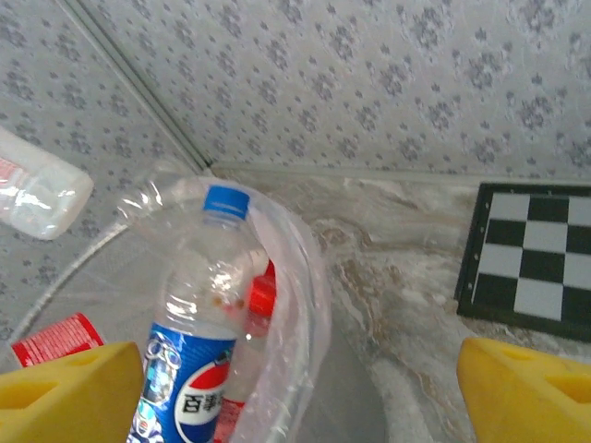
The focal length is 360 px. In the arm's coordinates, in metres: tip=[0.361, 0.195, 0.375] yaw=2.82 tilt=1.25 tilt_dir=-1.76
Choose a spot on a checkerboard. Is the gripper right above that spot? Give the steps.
Checkerboard: at (536, 258)
Where the gripper would land: below the picture
Error right in the picture ≈ 0.157 m
Error up in the picture ≈ 0.206 m
Picture right, in the arm's axes = (cos(yaw), sin(yaw)) = (cos(2.82), sin(2.82)) = (-0.949, 0.316)
Picture up, in the arm's axes = (-sin(yaw), cos(yaw)) = (-0.316, -0.949)
Move = error right × picture right + error up × picture up = 0.157 × (-0.949, 0.316) + 0.206 × (-0.316, -0.949) = (-0.214, -0.146) m
Target = tip + move = (0.361, 0.195) + (-0.214, -0.146) = (0.147, 0.049) m
Distance to move = √((-0.214)² + (-0.146)²) = 0.259 m
Lined up (within 0.02 m)? 0.259 ≥ 0.02, so no
